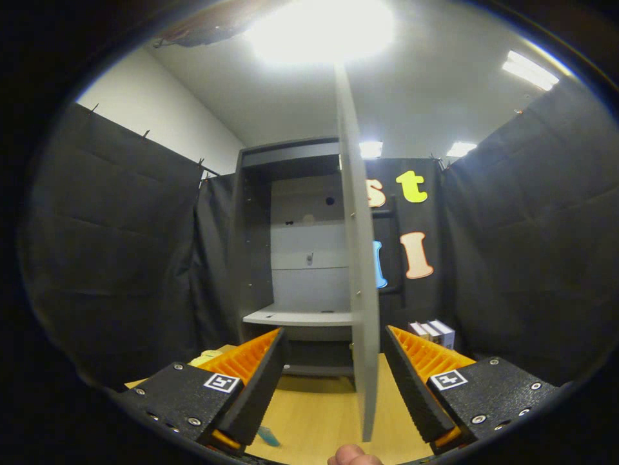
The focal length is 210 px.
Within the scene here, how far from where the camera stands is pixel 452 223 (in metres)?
1.032

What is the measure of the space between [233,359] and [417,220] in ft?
4.087

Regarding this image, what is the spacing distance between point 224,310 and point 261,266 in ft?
1.821

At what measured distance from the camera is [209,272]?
1.158 meters

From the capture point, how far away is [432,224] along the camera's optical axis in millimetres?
1091

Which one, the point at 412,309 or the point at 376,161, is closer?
the point at 412,309

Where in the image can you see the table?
[320, 413]

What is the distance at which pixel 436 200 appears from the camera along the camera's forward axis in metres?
1.140

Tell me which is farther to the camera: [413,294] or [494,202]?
[413,294]

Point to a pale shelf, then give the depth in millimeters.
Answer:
(298, 318), 580 millimeters

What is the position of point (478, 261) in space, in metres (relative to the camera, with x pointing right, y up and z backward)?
(0.851, -0.161, -0.813)

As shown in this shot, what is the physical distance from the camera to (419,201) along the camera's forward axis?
1.168 metres

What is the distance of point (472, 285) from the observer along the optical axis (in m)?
0.812

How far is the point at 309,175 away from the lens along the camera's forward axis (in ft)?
2.828

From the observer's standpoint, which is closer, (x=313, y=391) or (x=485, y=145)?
(x=313, y=391)

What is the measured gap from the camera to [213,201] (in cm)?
139.3

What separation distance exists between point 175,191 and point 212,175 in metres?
0.537

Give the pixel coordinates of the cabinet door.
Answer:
[358,258]

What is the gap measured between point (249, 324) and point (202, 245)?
0.840 meters

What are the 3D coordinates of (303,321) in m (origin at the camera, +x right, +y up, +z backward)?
(-0.023, -0.276, -0.527)
